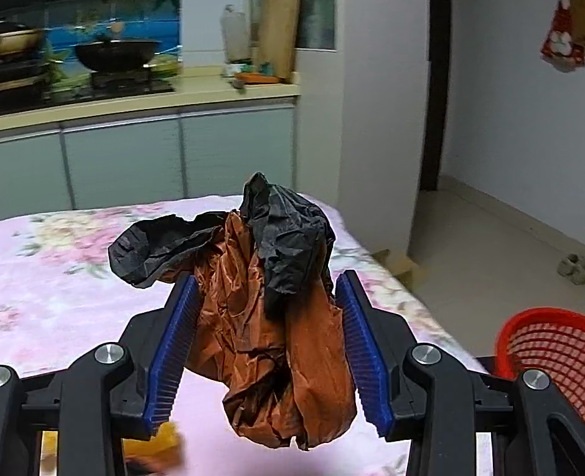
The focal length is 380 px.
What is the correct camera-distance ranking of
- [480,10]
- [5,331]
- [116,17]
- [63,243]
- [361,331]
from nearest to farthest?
[361,331], [5,331], [63,243], [116,17], [480,10]

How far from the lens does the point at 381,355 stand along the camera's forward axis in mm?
82

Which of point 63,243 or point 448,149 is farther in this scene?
point 448,149

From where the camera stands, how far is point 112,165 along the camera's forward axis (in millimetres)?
1028

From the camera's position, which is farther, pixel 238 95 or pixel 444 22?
pixel 444 22

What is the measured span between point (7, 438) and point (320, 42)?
112.2cm

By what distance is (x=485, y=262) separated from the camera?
5.455 feet

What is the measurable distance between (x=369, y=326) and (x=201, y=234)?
6.2cm

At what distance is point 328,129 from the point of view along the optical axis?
1056mm

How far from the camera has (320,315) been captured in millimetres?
107

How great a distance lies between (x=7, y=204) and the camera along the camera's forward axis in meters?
0.927

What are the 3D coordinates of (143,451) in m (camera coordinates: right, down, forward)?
(-0.095, 0.147, 0.215)

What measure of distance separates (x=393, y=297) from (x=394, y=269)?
0.882m

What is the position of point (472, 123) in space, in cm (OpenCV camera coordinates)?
(113.2, -67.1, 212.2)

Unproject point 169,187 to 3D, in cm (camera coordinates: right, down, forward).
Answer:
(-37.9, -15.2, 113.7)

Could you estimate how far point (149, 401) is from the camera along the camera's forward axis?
0.068 metres

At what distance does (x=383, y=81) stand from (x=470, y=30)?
1463 mm

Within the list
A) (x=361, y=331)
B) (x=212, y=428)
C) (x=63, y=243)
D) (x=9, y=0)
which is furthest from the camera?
(x=9, y=0)

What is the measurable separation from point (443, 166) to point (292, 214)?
8.526ft

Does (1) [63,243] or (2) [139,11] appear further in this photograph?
(2) [139,11]

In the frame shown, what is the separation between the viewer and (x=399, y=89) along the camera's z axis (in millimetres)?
1015

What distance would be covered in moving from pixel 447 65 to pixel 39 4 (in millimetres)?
2271

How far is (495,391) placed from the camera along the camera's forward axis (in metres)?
0.074
